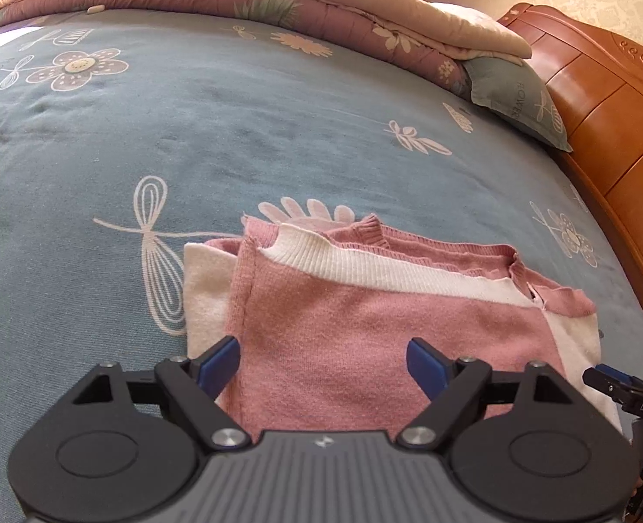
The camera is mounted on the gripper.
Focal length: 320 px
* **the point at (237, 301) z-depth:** 18 cm.
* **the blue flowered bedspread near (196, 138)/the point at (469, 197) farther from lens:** The point at (469, 197).
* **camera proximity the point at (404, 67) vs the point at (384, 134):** The point at (384, 134).
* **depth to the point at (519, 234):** 40 cm.
